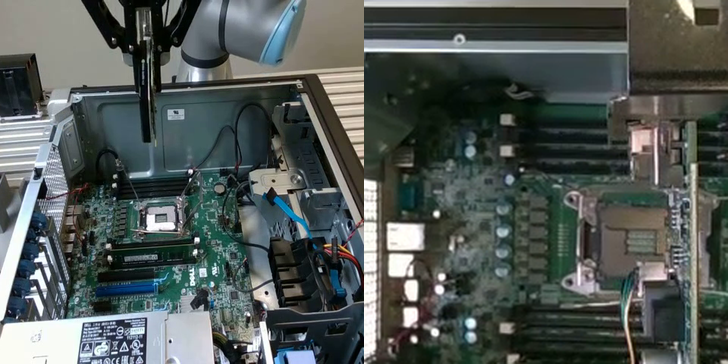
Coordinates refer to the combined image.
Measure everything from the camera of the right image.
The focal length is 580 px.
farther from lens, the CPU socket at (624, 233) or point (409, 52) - The CPU socket at (624, 233)
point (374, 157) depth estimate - 0.351 m
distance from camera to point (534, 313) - 0.388 m
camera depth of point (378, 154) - 0.348 m
